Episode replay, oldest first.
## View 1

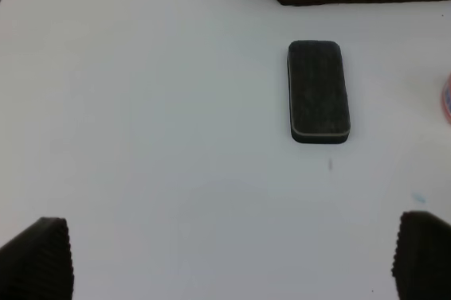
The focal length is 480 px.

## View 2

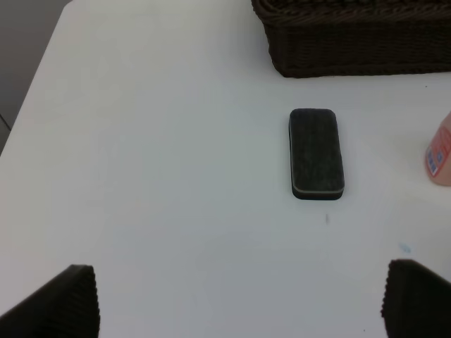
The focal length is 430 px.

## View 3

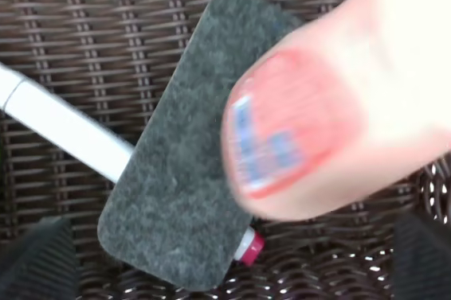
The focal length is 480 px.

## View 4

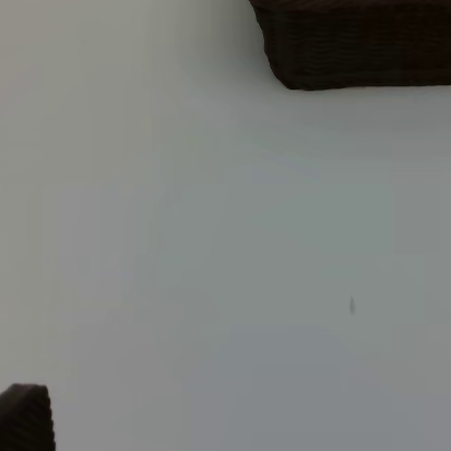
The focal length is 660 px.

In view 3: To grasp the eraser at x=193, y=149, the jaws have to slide left.
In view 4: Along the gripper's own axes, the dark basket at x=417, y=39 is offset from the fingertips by 0.113 m right, 0.022 m up and 0.394 m forward.
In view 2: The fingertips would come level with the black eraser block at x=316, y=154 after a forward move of 0.307 m.
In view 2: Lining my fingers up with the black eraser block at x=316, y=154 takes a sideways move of 0.088 m right.
